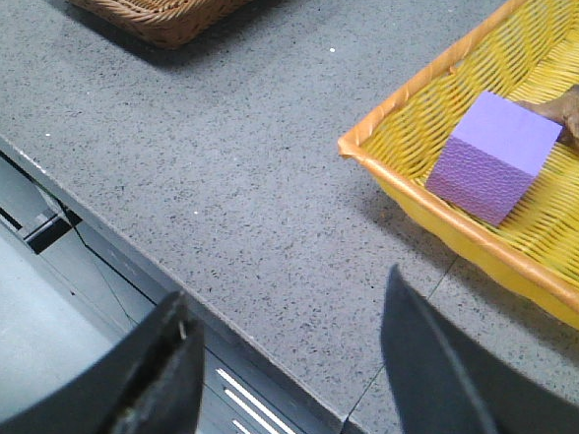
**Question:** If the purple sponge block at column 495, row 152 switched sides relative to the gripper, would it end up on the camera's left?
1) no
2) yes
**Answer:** 2

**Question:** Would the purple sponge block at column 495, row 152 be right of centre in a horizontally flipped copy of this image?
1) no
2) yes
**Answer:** 1

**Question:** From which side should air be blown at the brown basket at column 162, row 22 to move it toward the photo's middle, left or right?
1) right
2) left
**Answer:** 2

